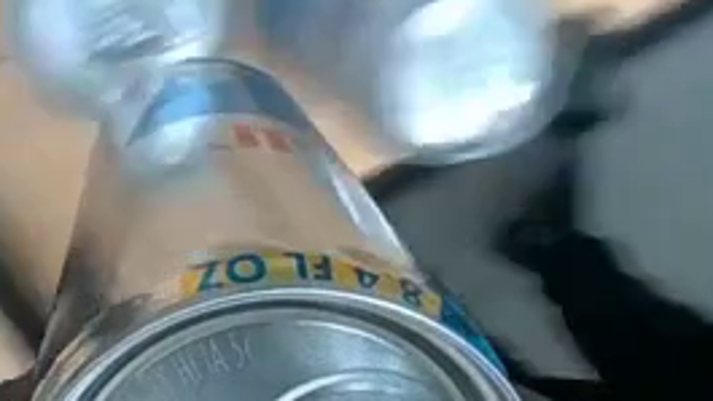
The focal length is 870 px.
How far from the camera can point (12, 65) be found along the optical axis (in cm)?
32.8

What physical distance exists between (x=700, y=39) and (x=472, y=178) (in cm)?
12.2

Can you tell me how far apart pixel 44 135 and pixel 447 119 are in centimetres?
17.1

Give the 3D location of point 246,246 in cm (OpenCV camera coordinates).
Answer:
(-1.1, 0.4, 8.3)

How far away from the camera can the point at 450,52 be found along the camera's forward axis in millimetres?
261

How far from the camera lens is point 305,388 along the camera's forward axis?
8.5 centimetres

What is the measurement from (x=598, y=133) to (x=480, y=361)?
1.252 ft

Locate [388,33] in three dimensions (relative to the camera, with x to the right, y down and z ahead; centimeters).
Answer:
(0.7, -4.7, 25.9)

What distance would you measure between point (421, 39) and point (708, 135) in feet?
0.89

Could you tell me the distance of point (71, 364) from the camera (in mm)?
79

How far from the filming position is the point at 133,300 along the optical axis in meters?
0.08

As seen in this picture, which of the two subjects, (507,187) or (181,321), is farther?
(507,187)

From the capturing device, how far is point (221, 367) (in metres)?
0.08

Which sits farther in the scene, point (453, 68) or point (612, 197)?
point (612, 197)

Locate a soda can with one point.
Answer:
(230, 205)

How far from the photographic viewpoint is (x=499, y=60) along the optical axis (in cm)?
26.7

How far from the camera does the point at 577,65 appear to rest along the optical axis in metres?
0.43
